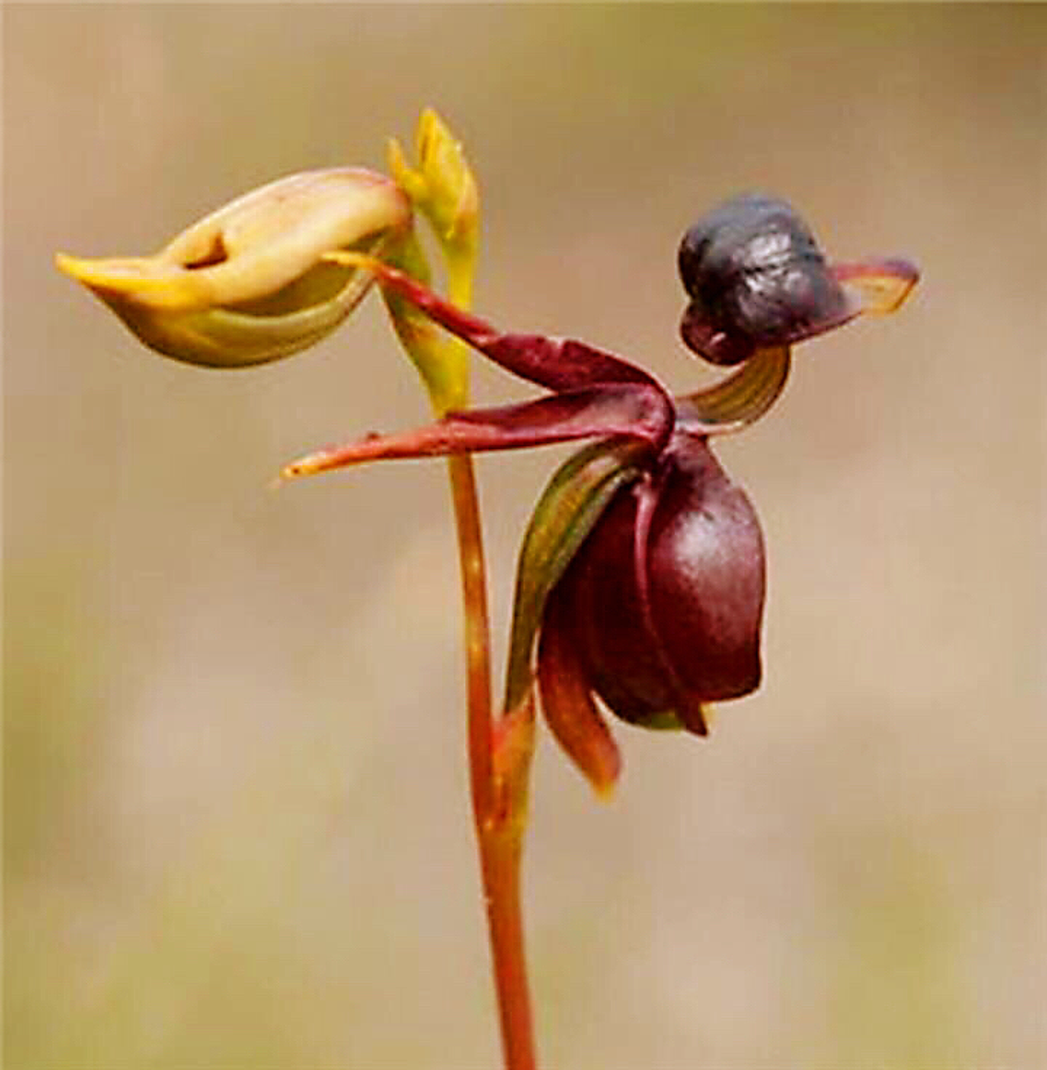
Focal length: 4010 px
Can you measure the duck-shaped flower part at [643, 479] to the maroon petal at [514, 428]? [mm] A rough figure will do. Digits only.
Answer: 5
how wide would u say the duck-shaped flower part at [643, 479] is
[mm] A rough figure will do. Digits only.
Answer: 17
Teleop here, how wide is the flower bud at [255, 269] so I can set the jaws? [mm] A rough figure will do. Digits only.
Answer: 5
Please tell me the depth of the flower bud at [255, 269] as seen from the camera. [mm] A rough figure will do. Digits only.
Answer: 130
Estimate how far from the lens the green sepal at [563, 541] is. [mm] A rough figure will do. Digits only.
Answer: 135
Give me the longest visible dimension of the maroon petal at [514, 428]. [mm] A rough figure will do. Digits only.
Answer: 13
